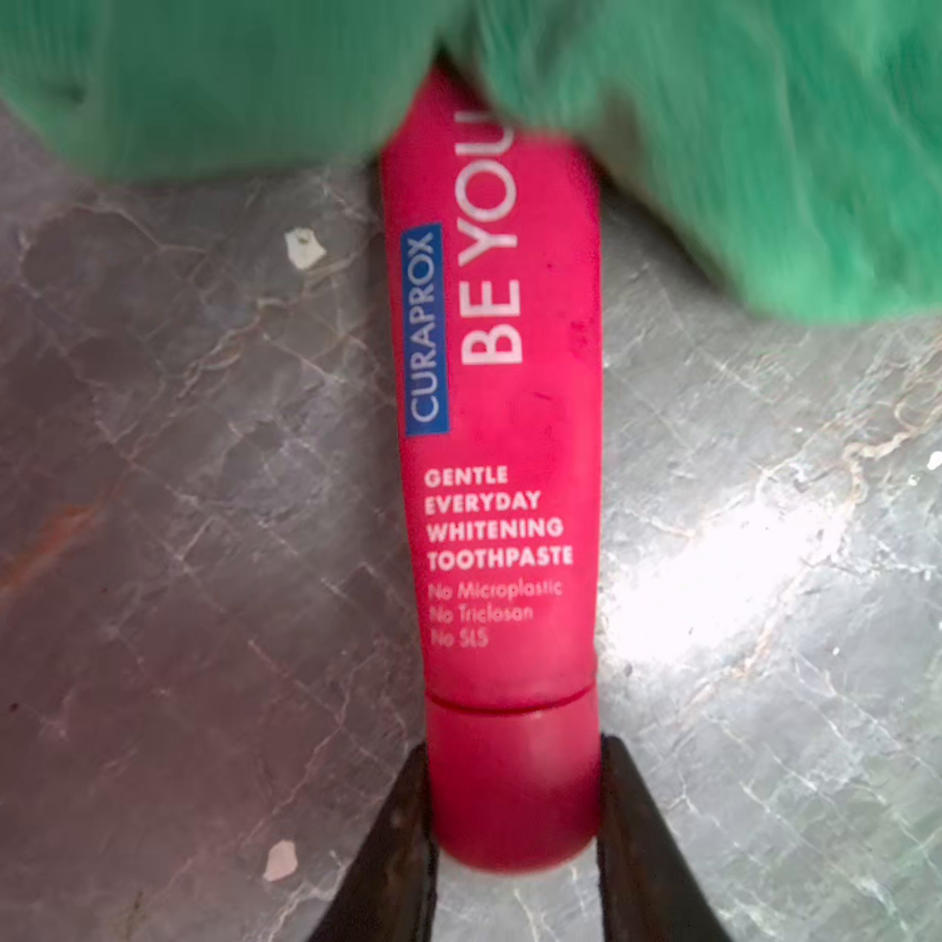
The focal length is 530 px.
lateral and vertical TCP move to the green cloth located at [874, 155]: Right by 0.063 meters and up by 0.092 meters
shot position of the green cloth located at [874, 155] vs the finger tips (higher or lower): Higher
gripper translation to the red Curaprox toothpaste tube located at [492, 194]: Left by 0.004 meters, up by 0.086 meters and forward by 0.029 meters
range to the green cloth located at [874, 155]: 0.093 meters
